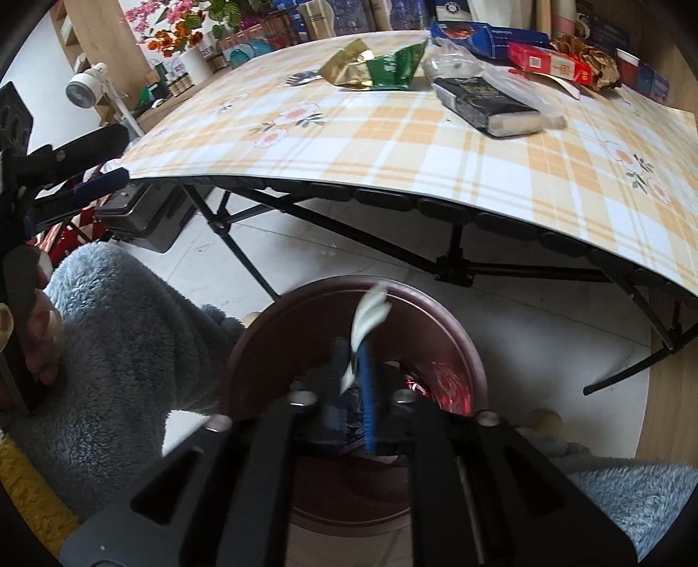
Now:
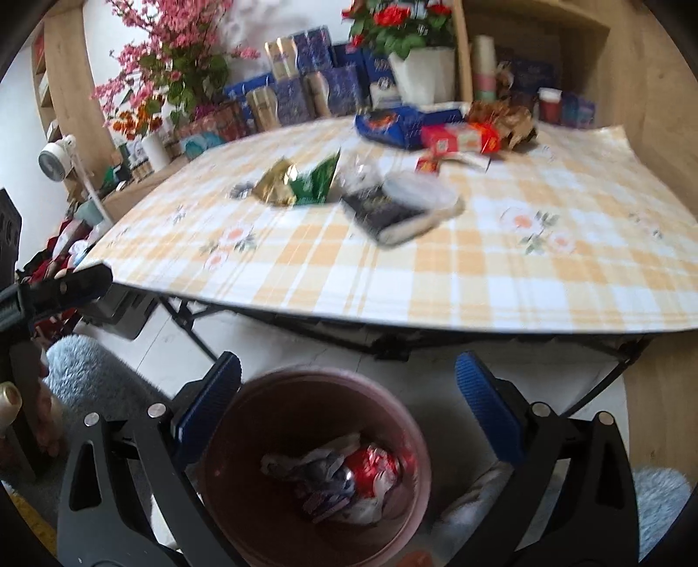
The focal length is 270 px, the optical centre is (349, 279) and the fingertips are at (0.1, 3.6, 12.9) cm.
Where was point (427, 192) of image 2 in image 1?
[532, 95]
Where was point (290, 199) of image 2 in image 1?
[365, 82]
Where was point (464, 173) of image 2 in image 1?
[558, 94]
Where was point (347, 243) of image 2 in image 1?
[444, 126]
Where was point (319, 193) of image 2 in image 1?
[403, 78]
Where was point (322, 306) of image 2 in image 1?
[422, 185]
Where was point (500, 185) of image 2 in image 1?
[595, 117]
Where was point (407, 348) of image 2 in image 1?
[471, 272]
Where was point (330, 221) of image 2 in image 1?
[419, 105]
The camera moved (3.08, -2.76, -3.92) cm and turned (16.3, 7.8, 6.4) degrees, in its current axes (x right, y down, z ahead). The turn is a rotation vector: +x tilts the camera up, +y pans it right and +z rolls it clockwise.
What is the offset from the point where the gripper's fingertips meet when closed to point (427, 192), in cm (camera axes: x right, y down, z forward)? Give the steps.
In image 1: (532, 95)
Lens distortion: too large to triangulate
Depth by eye ≈ 20.6 cm
Right of the camera ≈ 6.4 cm
Down from the camera ≈ -7.2 cm
Offset = (right, down, depth) - fingertips = (6.4, -7.2, 20.6) - (0.1, 3.6, 12.9) = (6.3, -10.8, 7.7) cm
Between the fingers? no
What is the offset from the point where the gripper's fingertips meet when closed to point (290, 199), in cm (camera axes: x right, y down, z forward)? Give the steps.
In image 1: (365, 82)
Lens distortion: too large to triangulate
Depth by eye ≈ 26.2 cm
Right of the camera ≈ -6.0 cm
Down from the camera ≈ -8.2 cm
Offset = (right, down, depth) - fingertips = (-6.0, -8.2, 26.2) - (0.1, 3.6, 12.9) = (-6.1, -11.8, 13.3) cm
Between the fingers? no
